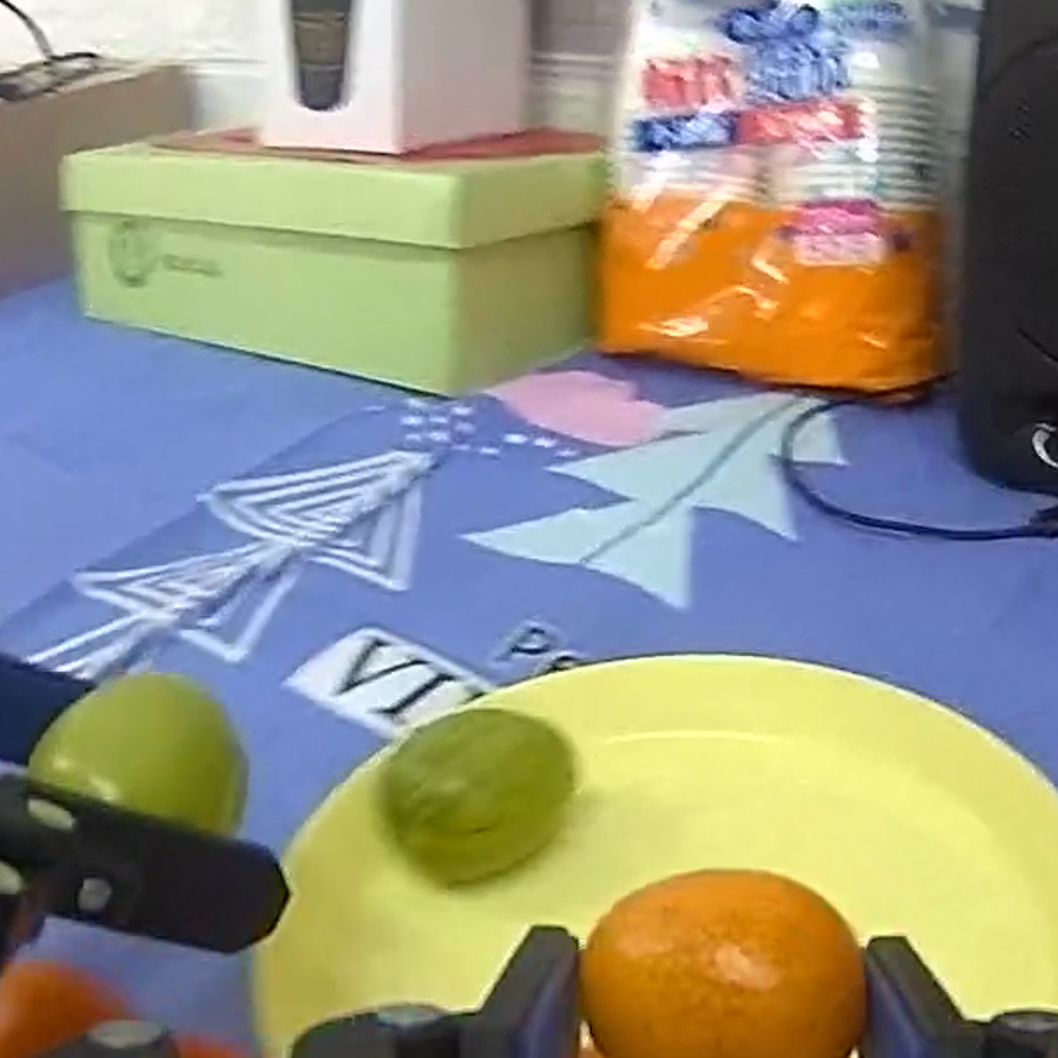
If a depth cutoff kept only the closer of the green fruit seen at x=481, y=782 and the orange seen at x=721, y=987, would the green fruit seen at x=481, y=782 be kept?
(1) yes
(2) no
2
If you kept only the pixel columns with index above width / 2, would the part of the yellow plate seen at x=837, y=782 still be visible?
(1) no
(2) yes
2
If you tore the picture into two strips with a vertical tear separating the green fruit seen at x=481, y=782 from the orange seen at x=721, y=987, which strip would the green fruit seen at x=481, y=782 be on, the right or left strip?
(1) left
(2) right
1
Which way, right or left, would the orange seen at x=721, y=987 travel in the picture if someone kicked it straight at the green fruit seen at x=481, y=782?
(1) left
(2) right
1
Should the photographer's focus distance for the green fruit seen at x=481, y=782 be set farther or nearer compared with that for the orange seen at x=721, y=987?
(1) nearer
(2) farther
2
